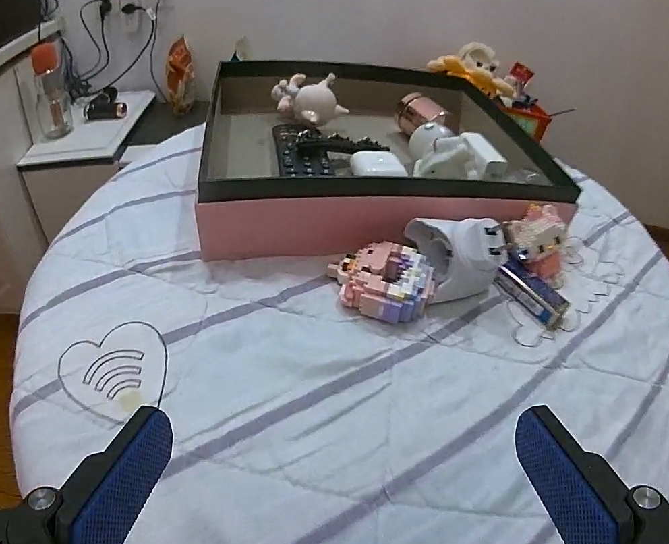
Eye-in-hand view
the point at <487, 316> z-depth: 25.4 cm
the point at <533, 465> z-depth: 9.2 cm
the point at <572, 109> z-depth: 125.4 cm
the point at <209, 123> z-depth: 28.2 cm
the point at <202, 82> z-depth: 112.2 cm
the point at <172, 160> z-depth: 33.8 cm
